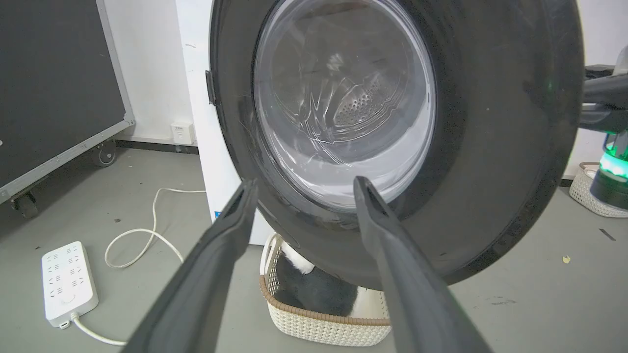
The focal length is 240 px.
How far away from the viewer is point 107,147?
105.0 centimetres

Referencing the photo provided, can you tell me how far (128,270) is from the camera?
631 millimetres

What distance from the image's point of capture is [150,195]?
90.8 centimetres

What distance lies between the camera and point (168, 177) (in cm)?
101.7

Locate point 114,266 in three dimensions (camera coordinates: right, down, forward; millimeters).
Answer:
(-539, 263, 639)

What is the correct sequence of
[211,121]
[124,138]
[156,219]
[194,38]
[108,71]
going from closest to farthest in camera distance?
[194,38] → [211,121] → [156,219] → [108,71] → [124,138]

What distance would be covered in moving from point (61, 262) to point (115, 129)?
632 millimetres

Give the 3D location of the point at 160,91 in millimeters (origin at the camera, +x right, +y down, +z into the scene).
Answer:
(-675, -355, 1064)

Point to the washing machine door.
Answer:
(490, 147)

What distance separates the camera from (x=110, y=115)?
1.000 m

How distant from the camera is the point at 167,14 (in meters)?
0.903

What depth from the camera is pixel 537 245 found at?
787 mm

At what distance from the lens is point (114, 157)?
1099 millimetres

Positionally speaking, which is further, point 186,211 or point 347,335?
point 186,211

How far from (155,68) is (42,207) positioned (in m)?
0.674

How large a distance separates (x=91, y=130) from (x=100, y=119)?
68mm

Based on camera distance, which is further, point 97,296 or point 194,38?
point 97,296

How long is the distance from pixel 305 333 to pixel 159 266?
0.442 metres
